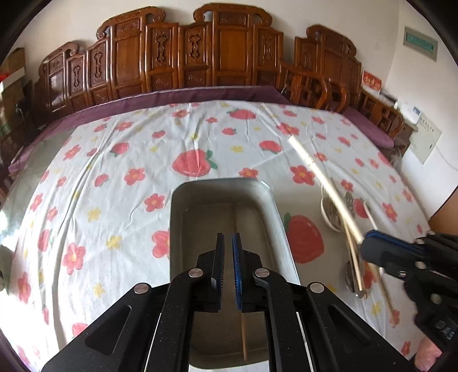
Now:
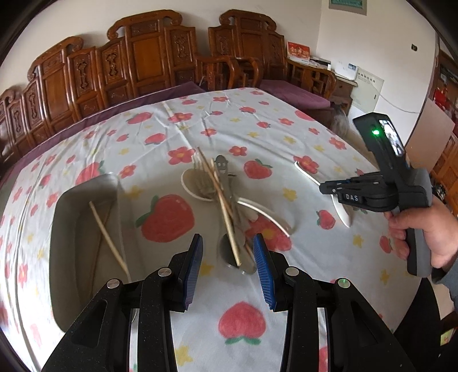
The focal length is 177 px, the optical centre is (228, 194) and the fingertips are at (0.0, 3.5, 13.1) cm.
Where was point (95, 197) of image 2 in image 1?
[216, 197]
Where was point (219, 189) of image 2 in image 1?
[346, 223]
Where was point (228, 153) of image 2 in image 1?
[341, 186]
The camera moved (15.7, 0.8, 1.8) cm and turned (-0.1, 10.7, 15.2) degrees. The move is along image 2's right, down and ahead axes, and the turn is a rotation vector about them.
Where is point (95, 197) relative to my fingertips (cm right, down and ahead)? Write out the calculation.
Same point in image 1: (216, 197)
Lens distortion: too large to triangulate
Depth by eye ≈ 22.3 cm
Right of the camera ≈ -21.3 cm
Down from the camera ≈ 0.4 cm
Offset = (right, down, depth) - fingertips = (-21.3, 0.4, 22.3) - (0.0, 3.5, 13.1) = (-21.3, -3.1, 9.2) cm
Is that point where the fingertips would close? no
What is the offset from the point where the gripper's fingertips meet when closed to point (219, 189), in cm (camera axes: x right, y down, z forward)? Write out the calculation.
Same point in image 1: (346, 223)
Lens distortion: too large to triangulate
Depth by eye ≈ 23.8 cm
Right of the camera = (x - centre x) * depth / focal length = (219 - 228) * 23.8 / 177 = -1.2 cm
Down from the camera = (y - centre y) * depth / focal length = (189 - 194) * 23.8 / 177 = -0.7 cm
Offset = (right, down, depth) - fingertips = (-1.2, -0.7, 23.8) - (0.0, 3.5, 13.1) = (-1.2, -4.2, 10.7) cm
Is that point where the fingertips would close? no
